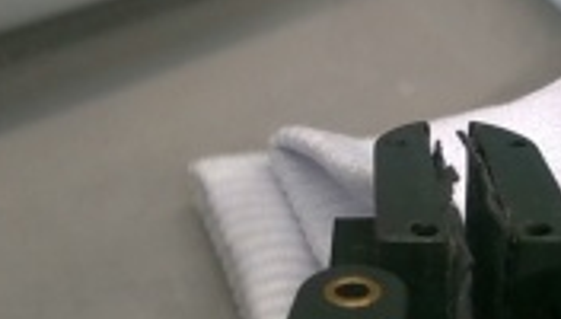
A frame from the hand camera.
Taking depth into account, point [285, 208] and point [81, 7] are 8 cm apart.
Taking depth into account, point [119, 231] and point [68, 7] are 6 cm apart.
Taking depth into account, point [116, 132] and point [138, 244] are 3 cm apart.
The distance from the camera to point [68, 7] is 18 cm.
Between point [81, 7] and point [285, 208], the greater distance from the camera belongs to point [81, 7].
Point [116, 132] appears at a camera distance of 17 cm.
